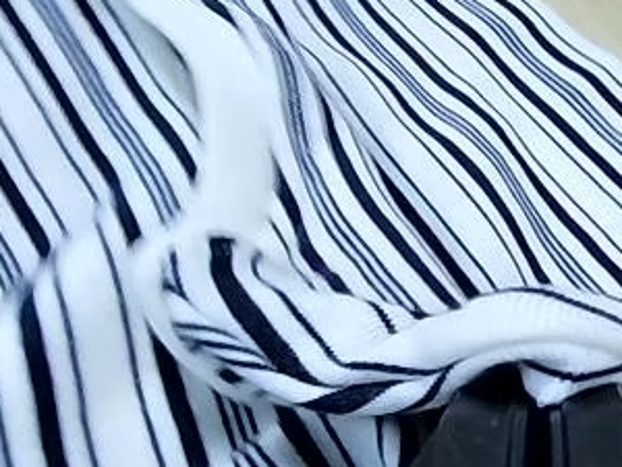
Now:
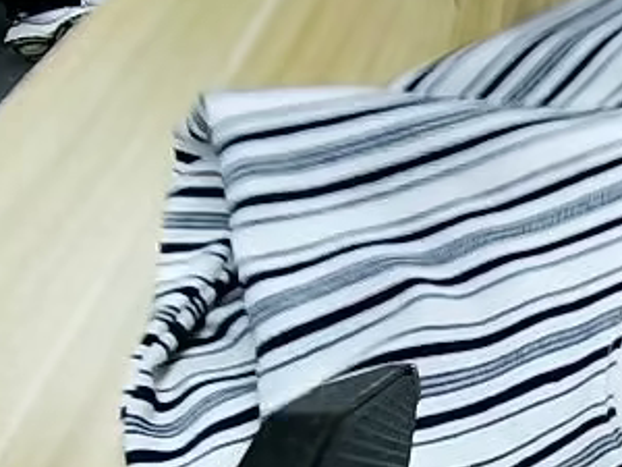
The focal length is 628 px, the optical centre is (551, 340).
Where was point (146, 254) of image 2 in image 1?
out of view
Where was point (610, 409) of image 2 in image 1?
moved
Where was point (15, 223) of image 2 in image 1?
out of view
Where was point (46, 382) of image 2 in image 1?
out of view
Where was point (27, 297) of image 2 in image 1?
out of view
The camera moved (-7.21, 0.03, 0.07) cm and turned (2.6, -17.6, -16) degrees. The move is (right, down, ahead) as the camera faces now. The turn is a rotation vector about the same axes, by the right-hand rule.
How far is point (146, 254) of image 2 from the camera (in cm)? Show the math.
Match in image 1: out of view, so can't triangulate
Depth by eye ≈ 18.7 cm
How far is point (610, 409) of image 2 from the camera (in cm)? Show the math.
Match in image 1: it moved, so can't triangulate
Depth by eye ≈ 14.6 cm
